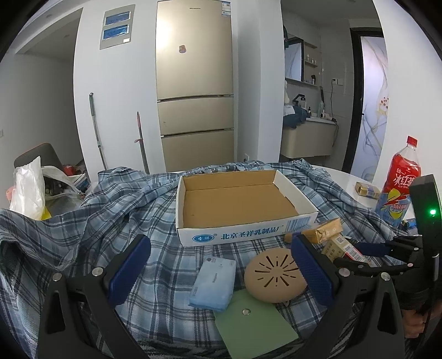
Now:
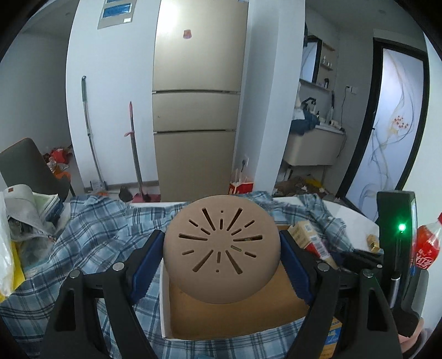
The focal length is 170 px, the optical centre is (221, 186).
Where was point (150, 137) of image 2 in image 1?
[157, 142]
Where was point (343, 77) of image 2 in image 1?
[328, 71]
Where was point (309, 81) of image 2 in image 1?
[298, 80]
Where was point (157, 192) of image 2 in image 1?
hidden
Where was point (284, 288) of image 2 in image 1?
[278, 211]
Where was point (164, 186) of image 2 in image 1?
hidden
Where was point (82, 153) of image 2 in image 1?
[92, 165]
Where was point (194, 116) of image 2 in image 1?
[195, 119]
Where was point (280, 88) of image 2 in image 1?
[268, 88]
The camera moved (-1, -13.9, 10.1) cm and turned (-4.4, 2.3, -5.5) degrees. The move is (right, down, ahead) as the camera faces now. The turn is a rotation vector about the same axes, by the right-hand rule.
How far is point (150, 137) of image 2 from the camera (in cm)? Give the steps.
Same point in image 1: (157, 142)
Lens distortion: too large to triangulate
Estimated depth ≈ 138.4 cm
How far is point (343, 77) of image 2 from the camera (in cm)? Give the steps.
Same point in image 1: (328, 71)
Lens distortion: too large to triangulate
Estimated depth ≈ 132.5 cm
